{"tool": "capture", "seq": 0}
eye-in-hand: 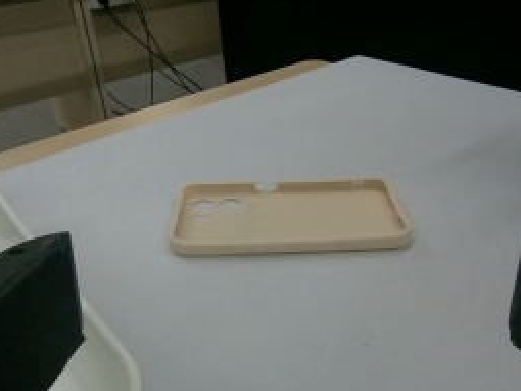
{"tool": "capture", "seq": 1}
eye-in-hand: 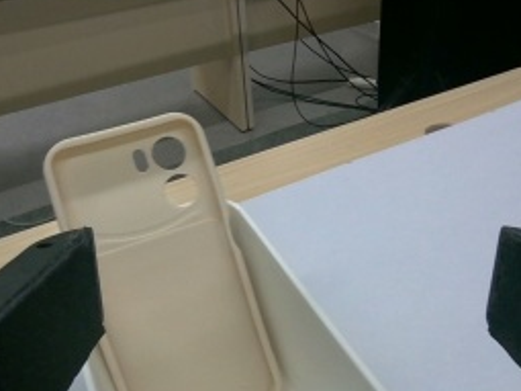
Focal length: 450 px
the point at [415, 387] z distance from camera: 250 millimetres
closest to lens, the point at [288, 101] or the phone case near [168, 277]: the phone case near [168, 277]
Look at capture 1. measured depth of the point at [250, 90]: 1770 millimetres
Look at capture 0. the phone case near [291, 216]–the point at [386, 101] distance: 296 millimetres
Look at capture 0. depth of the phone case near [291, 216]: 347 millimetres
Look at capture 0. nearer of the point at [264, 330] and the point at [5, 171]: the point at [264, 330]
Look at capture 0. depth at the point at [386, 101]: 570 millimetres
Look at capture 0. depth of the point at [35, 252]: 78 millimetres
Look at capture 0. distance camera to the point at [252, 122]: 522 millimetres
